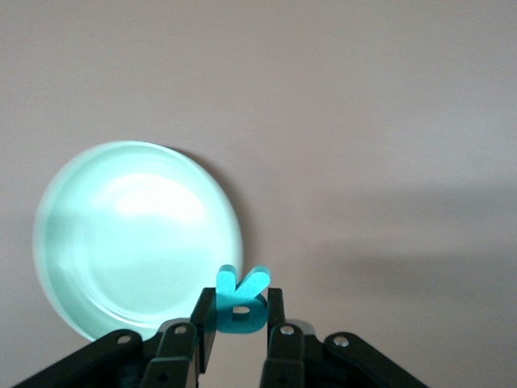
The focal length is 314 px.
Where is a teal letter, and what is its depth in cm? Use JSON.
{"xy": [240, 303], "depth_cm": 14.9}
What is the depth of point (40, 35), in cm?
32.1
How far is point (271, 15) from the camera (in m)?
0.291
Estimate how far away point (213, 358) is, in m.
0.308
